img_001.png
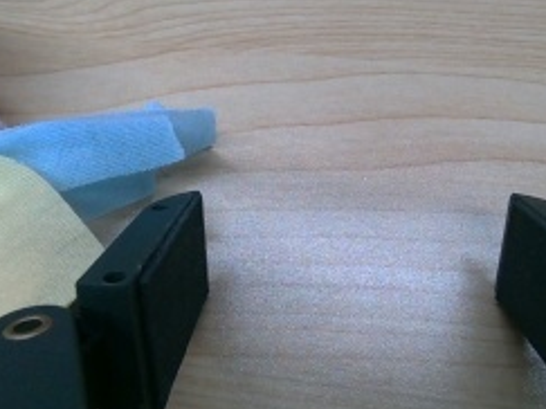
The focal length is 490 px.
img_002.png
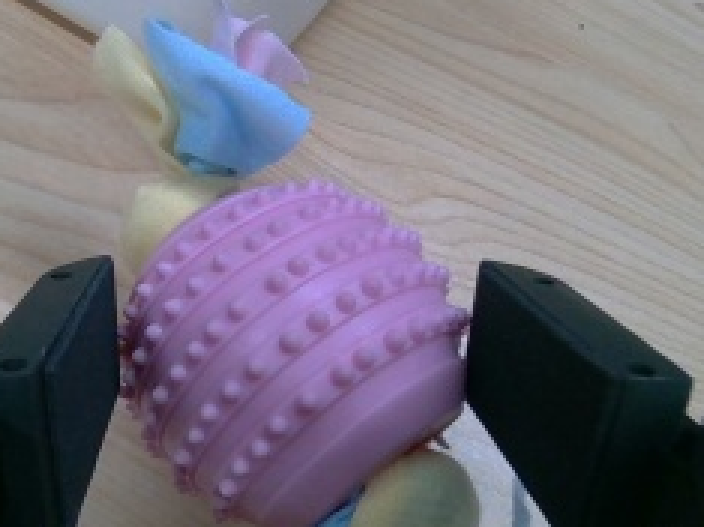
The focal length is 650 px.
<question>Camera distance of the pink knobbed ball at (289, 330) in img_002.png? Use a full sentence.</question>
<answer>Measured from the camera, the pink knobbed ball at (289, 330) in img_002.png is 8.7 cm away.</answer>
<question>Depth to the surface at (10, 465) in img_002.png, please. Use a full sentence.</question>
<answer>The surface at (10, 465) in img_002.png is at a depth of 6.6 cm.</answer>
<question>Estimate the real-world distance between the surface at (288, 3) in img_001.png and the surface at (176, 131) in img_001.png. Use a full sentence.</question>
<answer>The surface at (176, 131) in img_001.png lies at a distance from the surface at (288, 3) in img_001.png of about 7.0 cm.</answer>
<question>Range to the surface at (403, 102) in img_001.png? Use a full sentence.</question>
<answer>The surface at (403, 102) in img_001.png has a depth from the camera of 12.8 cm.</answer>
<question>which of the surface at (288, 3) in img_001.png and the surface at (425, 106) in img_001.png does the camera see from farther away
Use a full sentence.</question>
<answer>Of the surface at (288, 3) in img_001.png and the surface at (425, 106) in img_001.png, the one farther from the camera is the surface at (288, 3) in img_001.png.</answer>
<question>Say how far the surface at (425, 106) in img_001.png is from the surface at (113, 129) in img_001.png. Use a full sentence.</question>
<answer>As the crow flies, the surface at (425, 106) in img_001.png to the surface at (113, 129) in img_001.png is 7.8 cm.</answer>
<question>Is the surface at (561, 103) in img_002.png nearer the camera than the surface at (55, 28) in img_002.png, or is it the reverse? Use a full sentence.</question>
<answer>Between the surface at (561, 103) in img_002.png and the surface at (55, 28) in img_002.png, the lens is nearest to the surface at (55, 28) in img_002.png.</answer>
